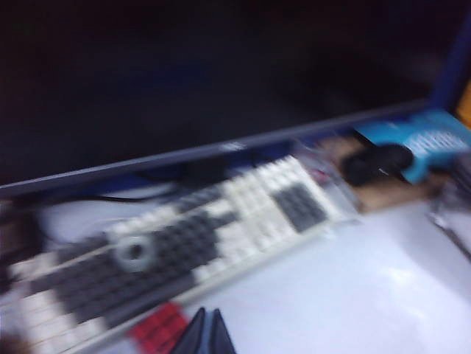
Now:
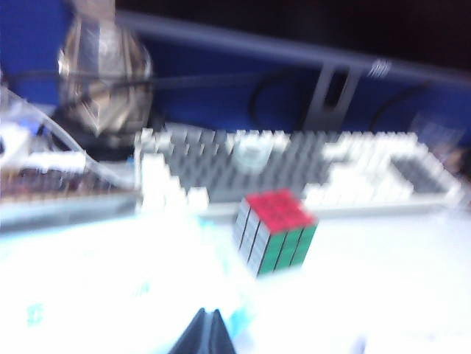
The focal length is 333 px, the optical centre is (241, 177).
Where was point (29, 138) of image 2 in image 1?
out of view
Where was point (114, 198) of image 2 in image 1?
out of view
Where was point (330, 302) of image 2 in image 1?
out of view
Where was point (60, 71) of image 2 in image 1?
out of view
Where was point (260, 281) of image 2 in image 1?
out of view
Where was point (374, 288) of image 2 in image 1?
out of view
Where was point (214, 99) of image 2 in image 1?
hidden
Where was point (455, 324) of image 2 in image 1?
out of view
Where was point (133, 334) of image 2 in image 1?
out of view
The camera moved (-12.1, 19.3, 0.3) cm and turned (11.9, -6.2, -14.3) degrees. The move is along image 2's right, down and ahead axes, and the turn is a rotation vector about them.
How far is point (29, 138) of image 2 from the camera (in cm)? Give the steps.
Same point in image 1: out of view, so can't triangulate
Depth ≈ 41.9 cm
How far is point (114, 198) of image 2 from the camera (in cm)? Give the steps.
Same point in image 1: out of view, so can't triangulate
Depth ≈ 32.1 cm
